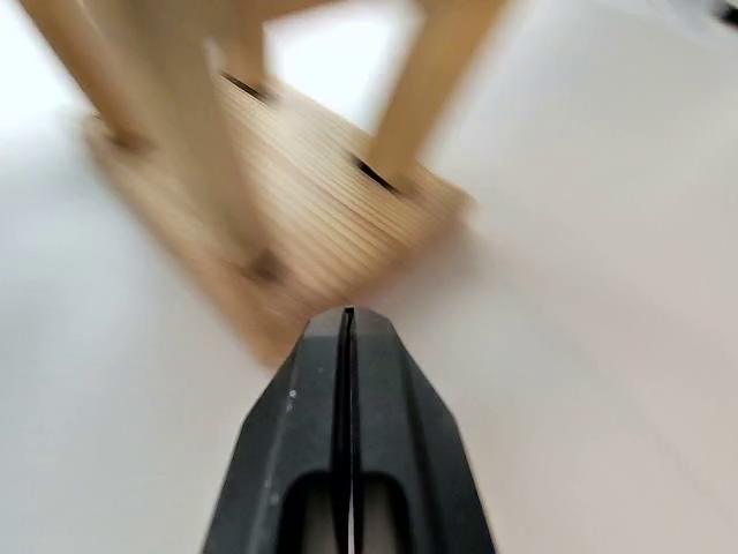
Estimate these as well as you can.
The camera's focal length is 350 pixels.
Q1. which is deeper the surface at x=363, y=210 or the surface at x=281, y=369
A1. surface at x=363, y=210

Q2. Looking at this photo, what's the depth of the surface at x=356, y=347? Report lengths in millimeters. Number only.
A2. 73

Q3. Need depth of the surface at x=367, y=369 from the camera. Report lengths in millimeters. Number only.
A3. 68

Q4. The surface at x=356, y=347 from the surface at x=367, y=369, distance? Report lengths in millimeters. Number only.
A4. 6

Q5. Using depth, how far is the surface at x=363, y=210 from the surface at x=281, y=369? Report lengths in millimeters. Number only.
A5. 140

